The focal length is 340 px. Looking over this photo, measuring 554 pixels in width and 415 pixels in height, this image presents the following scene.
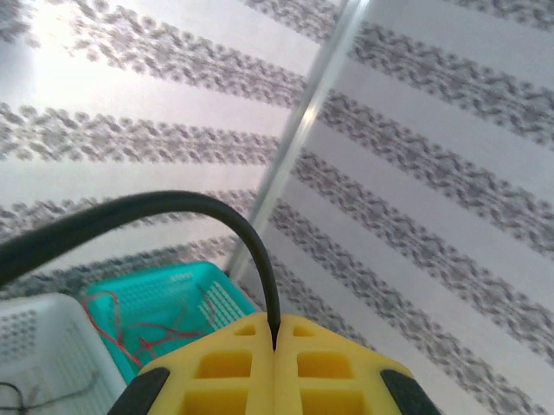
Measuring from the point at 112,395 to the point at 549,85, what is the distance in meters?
0.727

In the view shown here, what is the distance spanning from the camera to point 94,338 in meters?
0.468

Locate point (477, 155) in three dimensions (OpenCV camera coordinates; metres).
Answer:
(0.333, -0.089, 0.545)

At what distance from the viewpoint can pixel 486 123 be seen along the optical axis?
20.95 inches

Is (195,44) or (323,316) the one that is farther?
(323,316)

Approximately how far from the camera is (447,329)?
1.977ft

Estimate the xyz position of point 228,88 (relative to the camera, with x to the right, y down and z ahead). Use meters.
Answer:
(-0.072, -0.204, 0.569)

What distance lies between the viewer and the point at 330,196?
723 mm

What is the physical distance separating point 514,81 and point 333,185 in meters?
0.344

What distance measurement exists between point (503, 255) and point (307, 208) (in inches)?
14.71

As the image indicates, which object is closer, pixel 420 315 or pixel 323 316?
pixel 420 315

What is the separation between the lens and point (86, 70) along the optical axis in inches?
16.00

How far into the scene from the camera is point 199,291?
0.708m

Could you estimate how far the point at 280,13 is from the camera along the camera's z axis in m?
0.550

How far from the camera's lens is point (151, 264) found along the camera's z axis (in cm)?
69.7

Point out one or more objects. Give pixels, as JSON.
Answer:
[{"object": "black cable", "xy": [174, 202]}]

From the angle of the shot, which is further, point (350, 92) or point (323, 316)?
point (323, 316)

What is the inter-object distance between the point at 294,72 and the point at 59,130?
422 mm
